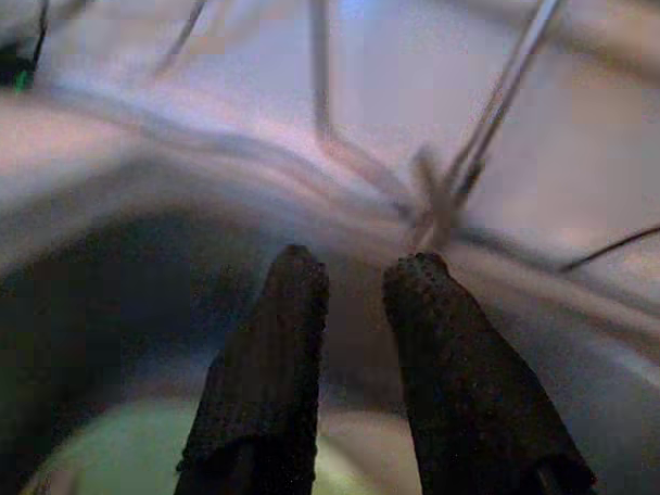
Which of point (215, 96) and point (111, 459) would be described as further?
point (215, 96)

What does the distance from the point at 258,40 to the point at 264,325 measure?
38.8 cm

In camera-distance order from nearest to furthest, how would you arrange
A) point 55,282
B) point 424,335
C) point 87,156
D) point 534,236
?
point 424,335 → point 55,282 → point 87,156 → point 534,236

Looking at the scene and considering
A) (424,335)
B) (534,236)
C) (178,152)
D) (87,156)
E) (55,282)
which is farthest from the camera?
(534,236)

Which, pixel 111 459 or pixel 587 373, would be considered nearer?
pixel 111 459

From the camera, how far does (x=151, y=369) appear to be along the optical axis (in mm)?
351

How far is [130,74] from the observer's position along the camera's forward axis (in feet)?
1.390

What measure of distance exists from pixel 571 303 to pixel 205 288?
327 mm

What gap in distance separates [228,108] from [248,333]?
40.0 cm

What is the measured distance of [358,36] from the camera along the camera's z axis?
38.5 centimetres

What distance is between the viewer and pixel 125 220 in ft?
0.960

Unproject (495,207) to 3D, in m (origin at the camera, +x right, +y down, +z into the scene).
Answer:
(0.170, -0.041, 0.448)

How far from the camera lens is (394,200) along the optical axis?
428 millimetres

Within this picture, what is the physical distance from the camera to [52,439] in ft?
0.906

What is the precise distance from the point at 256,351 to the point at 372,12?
1.260 ft

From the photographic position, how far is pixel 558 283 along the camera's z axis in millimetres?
425

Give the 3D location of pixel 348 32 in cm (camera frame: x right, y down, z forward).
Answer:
(1.7, -19.2, 38.5)

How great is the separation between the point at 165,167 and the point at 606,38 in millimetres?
375

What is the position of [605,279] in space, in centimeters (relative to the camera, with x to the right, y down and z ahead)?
(28.7, 3.3, 45.4)

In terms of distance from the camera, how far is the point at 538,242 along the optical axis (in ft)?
1.478

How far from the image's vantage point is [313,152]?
1.413 ft

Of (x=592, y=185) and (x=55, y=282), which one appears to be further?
(x=592, y=185)
